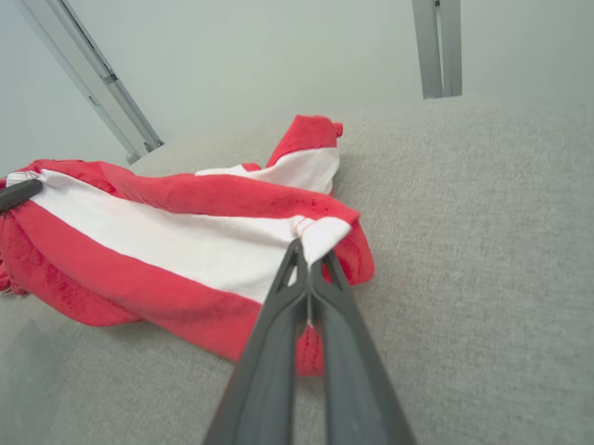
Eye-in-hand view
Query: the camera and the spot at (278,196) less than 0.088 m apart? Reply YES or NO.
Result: NO
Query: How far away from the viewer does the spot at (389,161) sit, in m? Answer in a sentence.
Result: The spot at (389,161) appears at a camera distance of 0.266 m.
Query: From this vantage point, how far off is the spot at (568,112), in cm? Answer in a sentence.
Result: The range from the camera to the spot at (568,112) is 23.6 cm.
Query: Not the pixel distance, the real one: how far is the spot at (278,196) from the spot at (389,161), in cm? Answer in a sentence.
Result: The vector from the spot at (278,196) to the spot at (389,161) has a length of 14.3 cm.
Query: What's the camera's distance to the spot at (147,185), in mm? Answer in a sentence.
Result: The depth of the spot at (147,185) is 200 mm.
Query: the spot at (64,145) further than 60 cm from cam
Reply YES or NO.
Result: YES
